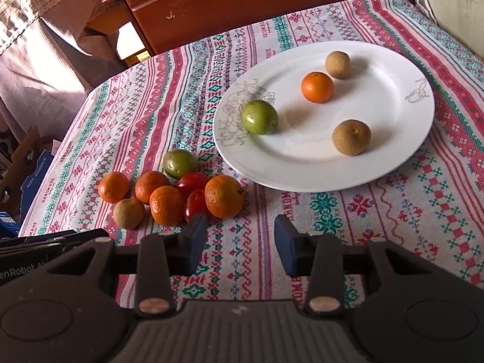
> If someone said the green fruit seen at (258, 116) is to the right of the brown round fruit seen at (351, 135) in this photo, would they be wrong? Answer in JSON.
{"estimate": "yes"}
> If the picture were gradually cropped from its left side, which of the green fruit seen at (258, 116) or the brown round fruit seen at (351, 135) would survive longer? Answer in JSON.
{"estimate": "the brown round fruit"}
